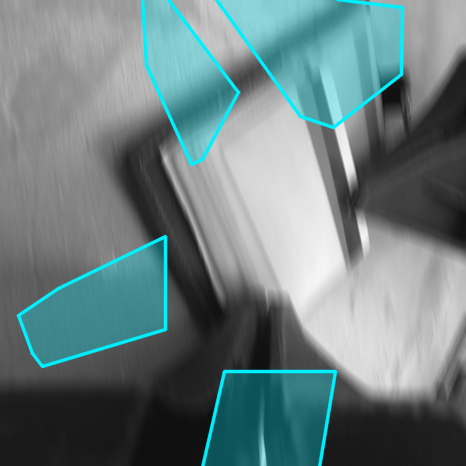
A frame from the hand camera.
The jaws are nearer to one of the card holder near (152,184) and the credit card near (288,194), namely the credit card.
